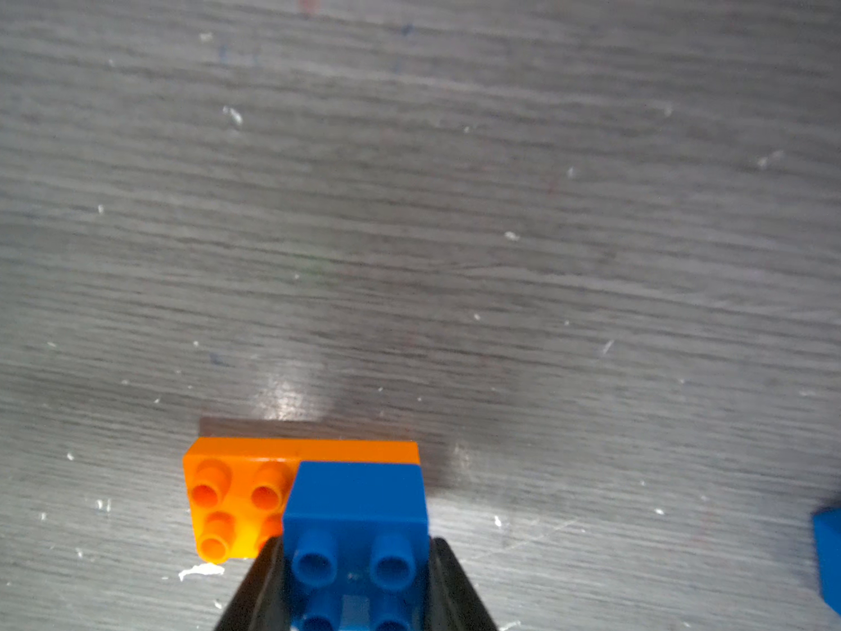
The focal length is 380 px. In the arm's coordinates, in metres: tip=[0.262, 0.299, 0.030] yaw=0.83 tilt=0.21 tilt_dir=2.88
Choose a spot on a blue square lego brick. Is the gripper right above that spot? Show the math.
Blue square lego brick: at (353, 507)
Going straight down, the gripper lands at: (373, 554)
Error right in the image ≈ -0.004 m
Error up in the image ≈ 0.019 m
Image right, in the arm's axes = (cos(yaw), sin(yaw)) = (cos(0.83), sin(0.83)) = (0.675, 0.738)
Image up, in the arm's axes = (-sin(yaw), cos(yaw)) = (-0.738, 0.675)
Move = error right × image right + error up × image up = -0.004 × (0.675, 0.738) + 0.019 × (-0.738, 0.675) = (-0.017, 0.010) m
Goal = tip + move = (0.262, 0.299) + (-0.017, 0.010) = (0.245, 0.309) m
Length of the move = √((-0.017)² + 0.010²) = 0.01972 m
Lined up (within 0.02 m)? 0.01972 < 0.02, so yes
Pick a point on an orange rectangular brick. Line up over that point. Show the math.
Orange rectangular brick: at (235, 496)
Going straight down, the gripper lands at: (373, 554)
Error right in the image ≈ -0.036 m
Error up in the image ≈ 0.010 m
Image right, in the arm's axes = (cos(yaw), sin(yaw)) = (cos(0.83), sin(0.83)) = (0.675, 0.738)
Image up, in the arm's axes = (-sin(yaw), cos(yaw)) = (-0.738, 0.675)
Move = error right × image right + error up × image up = -0.036 × (0.675, 0.738) + 0.010 × (-0.738, 0.675) = (-0.032, -0.020) m
Goal = tip + move = (0.262, 0.299) + (-0.032, -0.020) = (0.230, 0.279) m
Length of the move = √((-0.032)² + (-0.020)²) = 0.038 m
Already lined up (within 0.02 m)? 0.038 ≥ 0.02, so no
